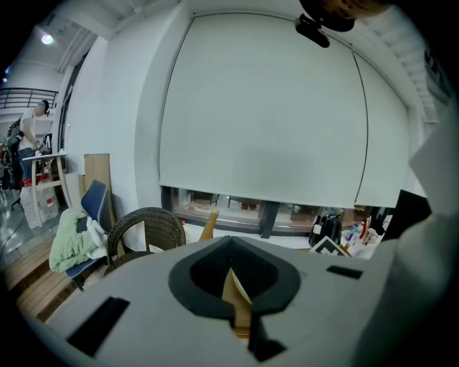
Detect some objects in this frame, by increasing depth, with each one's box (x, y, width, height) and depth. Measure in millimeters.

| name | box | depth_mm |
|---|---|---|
| brown wicker chair | [107, 208, 79, 56] | 567 |
| bottle | [314, 215, 14, 30] | 686 |
| bottle | [308, 215, 14, 32] | 712 |

